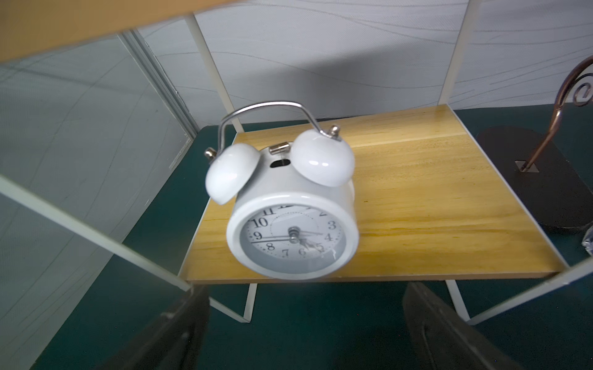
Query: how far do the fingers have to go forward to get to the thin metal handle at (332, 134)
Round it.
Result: Approximately 2 in.
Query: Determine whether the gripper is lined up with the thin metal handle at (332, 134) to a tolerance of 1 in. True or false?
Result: False.
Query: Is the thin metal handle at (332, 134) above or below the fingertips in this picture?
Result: Above.
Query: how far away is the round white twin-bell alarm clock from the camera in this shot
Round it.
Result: Approximately 5 in.
